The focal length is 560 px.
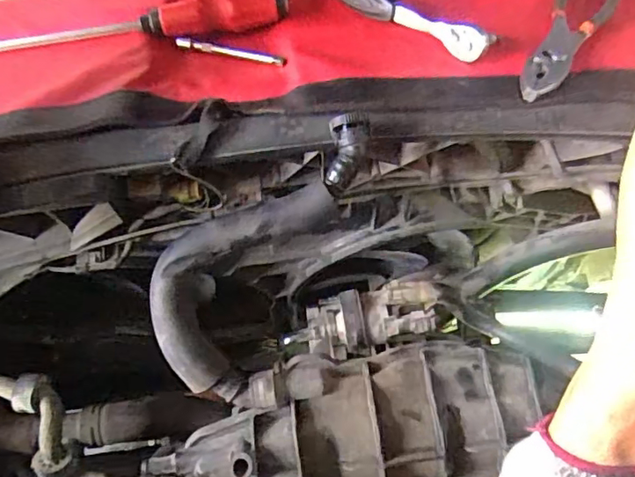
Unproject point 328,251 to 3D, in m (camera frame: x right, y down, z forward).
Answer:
(0.012, 0.013, 0.584)

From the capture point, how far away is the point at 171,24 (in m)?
0.488

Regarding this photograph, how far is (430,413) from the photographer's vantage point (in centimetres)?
40.2

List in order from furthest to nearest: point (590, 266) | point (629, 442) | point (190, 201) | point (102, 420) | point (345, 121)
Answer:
1. point (590, 266)
2. point (102, 420)
3. point (190, 201)
4. point (345, 121)
5. point (629, 442)

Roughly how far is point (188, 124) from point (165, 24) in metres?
0.136

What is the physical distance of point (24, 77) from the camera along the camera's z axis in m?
0.472

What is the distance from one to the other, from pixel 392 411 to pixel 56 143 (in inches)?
12.43

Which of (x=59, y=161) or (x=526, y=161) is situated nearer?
(x=59, y=161)

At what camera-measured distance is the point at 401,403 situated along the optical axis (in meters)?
0.406

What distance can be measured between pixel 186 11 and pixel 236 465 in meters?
0.373

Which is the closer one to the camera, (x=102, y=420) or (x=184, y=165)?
(x=184, y=165)

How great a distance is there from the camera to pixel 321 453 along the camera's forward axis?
1.341ft

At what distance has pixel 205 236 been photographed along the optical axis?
384mm

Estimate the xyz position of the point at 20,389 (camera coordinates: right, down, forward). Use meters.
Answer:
(-0.228, 0.116, 0.428)

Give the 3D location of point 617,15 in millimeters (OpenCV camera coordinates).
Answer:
(268, -199, 497)

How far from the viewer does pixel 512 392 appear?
1.345 ft

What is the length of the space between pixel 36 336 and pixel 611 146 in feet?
1.879

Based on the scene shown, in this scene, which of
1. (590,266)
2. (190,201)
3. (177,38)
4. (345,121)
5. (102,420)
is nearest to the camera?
(345,121)

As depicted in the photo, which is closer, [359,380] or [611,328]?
[611,328]

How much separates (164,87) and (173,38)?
67mm

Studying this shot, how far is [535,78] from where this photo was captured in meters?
0.416

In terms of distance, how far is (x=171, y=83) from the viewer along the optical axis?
0.452 meters

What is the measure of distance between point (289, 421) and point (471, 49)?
1.047ft
